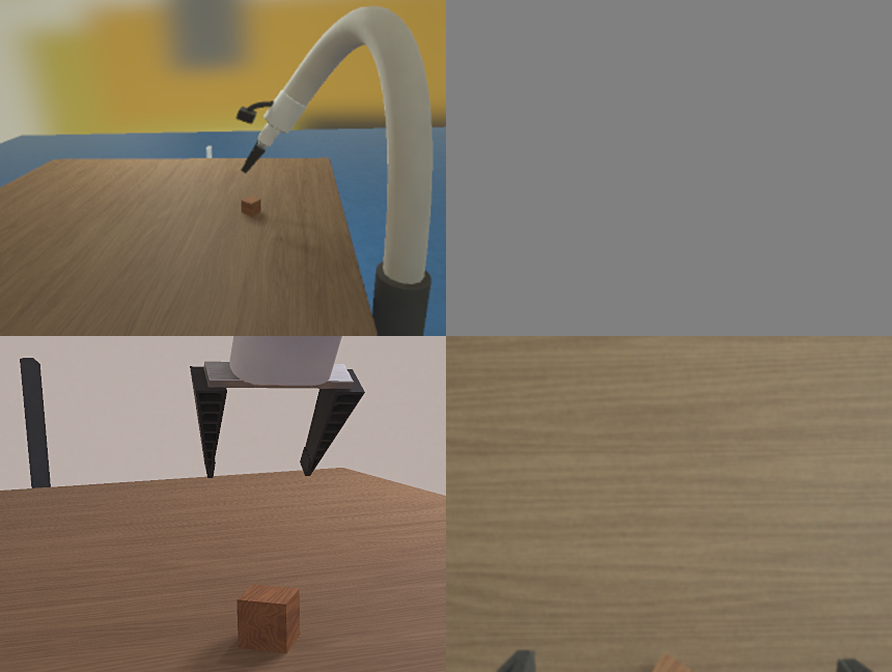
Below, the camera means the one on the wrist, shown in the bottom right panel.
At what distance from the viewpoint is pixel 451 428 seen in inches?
11.04

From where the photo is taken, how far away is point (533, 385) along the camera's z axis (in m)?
0.29

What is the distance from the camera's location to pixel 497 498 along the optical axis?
0.27 m

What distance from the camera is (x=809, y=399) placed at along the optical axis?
29.5 centimetres

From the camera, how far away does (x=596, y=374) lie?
0.30 metres

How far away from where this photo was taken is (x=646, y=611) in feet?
0.81

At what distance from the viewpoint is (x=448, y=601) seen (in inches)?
9.59
